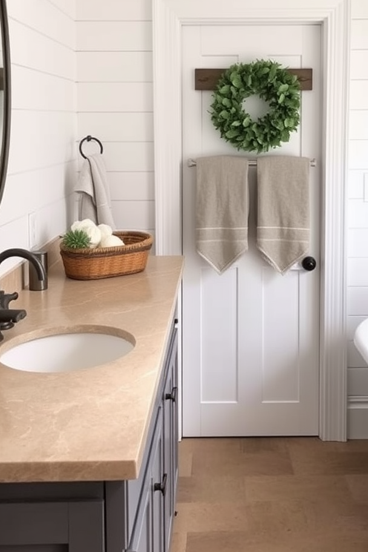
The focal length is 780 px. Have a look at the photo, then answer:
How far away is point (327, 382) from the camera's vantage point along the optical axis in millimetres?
3771

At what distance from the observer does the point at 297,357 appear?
12.5ft

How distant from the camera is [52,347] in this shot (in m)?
2.14

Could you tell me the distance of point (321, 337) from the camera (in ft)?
12.4

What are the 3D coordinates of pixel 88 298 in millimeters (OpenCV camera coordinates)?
(-299, 70, 2479)

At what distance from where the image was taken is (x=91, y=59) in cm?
355

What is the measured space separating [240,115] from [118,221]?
29.7 inches

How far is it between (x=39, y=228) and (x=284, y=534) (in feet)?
4.72

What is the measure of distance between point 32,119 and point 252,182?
1.28m

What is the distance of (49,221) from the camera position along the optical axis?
302 centimetres

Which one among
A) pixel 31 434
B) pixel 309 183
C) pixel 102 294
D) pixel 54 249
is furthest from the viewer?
pixel 309 183

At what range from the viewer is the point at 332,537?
291 cm

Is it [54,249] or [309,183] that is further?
[309,183]

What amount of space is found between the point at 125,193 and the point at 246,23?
38.3 inches

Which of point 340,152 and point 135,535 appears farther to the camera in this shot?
point 340,152

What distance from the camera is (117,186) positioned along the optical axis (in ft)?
12.0

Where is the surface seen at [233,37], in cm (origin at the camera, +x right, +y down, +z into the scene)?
(23, -111, 357)

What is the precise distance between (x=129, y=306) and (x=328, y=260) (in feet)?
5.07

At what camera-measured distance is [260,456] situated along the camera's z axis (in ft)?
12.0

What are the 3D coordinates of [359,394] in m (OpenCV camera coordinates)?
(0.86, 0.58, 3.80)

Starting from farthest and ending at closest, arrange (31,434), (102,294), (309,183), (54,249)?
(309,183), (54,249), (102,294), (31,434)

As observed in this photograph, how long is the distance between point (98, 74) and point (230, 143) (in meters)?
0.69

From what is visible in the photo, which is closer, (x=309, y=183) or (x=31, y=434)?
(x=31, y=434)
